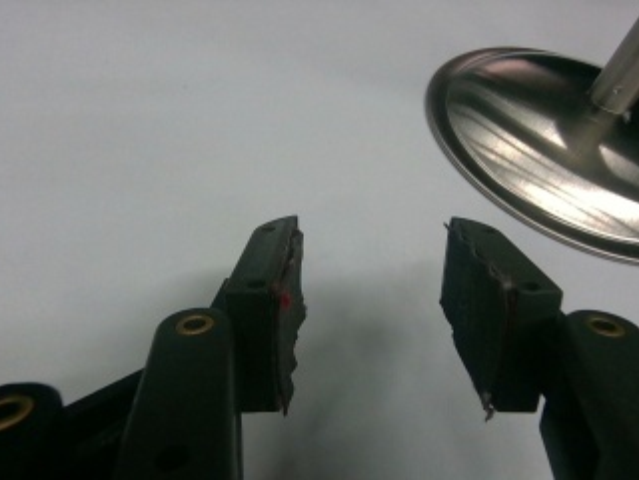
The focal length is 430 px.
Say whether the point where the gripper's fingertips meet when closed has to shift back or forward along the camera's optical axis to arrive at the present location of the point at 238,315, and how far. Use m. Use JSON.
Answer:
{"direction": "back", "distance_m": 0.042}

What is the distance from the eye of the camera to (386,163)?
0.552ft

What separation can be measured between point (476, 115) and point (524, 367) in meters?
0.144

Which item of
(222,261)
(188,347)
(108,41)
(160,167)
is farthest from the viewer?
(108,41)

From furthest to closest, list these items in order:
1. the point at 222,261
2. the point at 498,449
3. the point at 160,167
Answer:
the point at 160,167
the point at 222,261
the point at 498,449

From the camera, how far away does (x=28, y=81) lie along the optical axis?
6.87 inches

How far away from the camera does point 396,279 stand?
135 mm

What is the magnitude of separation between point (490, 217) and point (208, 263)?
0.100 m

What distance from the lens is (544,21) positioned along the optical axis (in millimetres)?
272

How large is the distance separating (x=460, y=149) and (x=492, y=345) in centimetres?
11.7

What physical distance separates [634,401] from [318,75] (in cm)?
18.3

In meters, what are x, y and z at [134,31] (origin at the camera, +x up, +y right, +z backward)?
(0.099, -0.088, -0.207)

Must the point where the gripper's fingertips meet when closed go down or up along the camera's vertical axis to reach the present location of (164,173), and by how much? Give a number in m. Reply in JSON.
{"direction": "up", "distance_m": 0.030}

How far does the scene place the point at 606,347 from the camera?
0.061m

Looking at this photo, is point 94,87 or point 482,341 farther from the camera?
point 94,87

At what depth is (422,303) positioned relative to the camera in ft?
0.429

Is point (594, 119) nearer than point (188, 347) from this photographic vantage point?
No

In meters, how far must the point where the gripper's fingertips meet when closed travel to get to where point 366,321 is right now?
0.021

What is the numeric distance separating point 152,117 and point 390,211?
0.099 metres

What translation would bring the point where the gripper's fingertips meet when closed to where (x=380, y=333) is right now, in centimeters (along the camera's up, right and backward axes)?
(-2.0, 0.4, -1.1)

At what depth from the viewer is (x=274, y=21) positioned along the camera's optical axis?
0.229 meters

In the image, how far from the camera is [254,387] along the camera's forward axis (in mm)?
72

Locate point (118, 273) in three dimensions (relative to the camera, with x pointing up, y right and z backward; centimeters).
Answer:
(-1.0, -5.8, -12.6)

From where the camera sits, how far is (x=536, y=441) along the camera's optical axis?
0.356 feet

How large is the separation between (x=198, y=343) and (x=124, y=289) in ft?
0.232

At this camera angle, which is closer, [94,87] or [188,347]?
[188,347]

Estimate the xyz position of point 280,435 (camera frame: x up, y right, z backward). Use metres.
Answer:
(-0.047, -0.009, -0.104)
